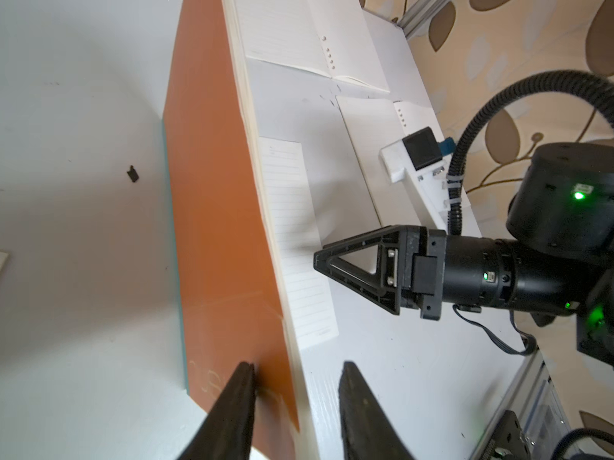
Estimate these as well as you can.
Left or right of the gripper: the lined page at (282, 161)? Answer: Looks like left.
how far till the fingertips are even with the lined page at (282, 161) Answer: Roughly 23.1 centimeters ahead of the tips.
